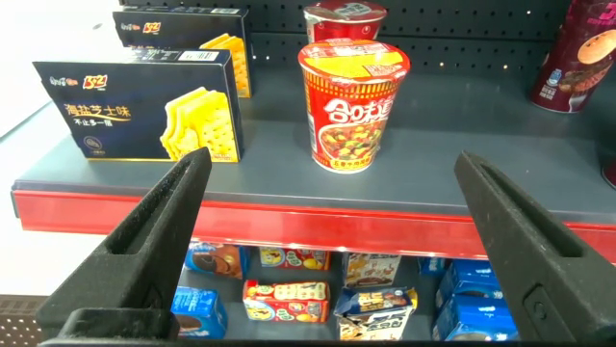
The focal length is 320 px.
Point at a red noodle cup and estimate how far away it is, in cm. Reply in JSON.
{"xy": [356, 68], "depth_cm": 24.0}
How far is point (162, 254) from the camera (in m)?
0.084
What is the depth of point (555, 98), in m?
0.386
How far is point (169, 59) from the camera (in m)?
0.260
